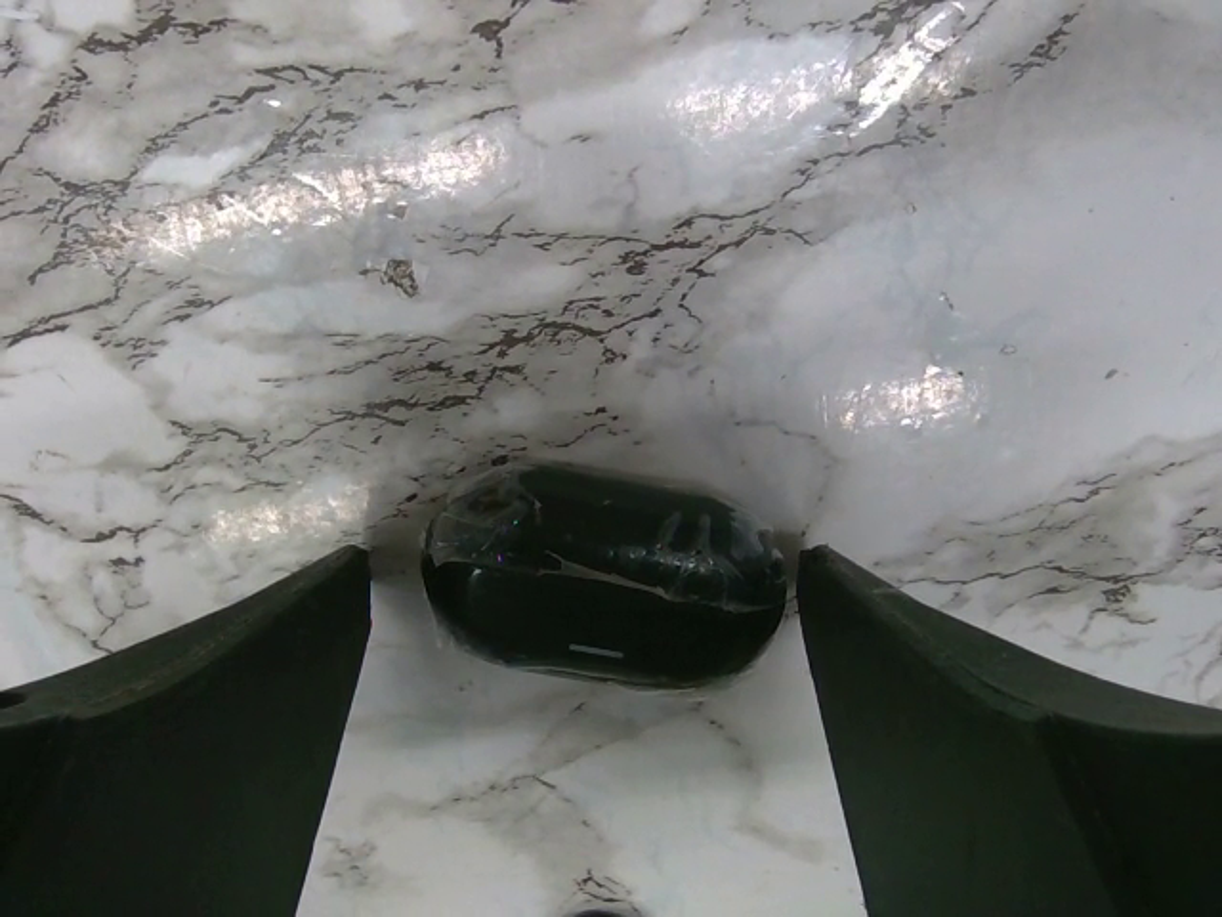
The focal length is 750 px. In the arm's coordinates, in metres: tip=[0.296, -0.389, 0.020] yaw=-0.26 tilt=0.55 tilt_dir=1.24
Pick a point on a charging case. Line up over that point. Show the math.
Charging case: pixel (606, 574)
Spot straight below the gripper: (584, 561)
Gap right in the picture ≈ 0.004 m
Gap up in the picture ≈ 0.006 m
Picture right, in the arm's axes = (cos(yaw), sin(yaw)) = (cos(-0.26), sin(-0.26)) = (0.966, -0.257)
Picture up, in the arm's axes = (-sin(yaw), cos(yaw)) = (0.257, 0.966)
Move = gap right · picture right + gap up · picture up = 0.004 · (0.966, -0.257) + 0.006 · (0.257, 0.966) = (0.005, 0.005) m
Goal = tip + move = (0.296, -0.389) + (0.005, 0.005) = (0.301, -0.384) m
Distance to move = √(0.005² + 0.005²) = 0.007 m
Already lined up (within 0.02 m)? 0.007 < 0.02, so yes
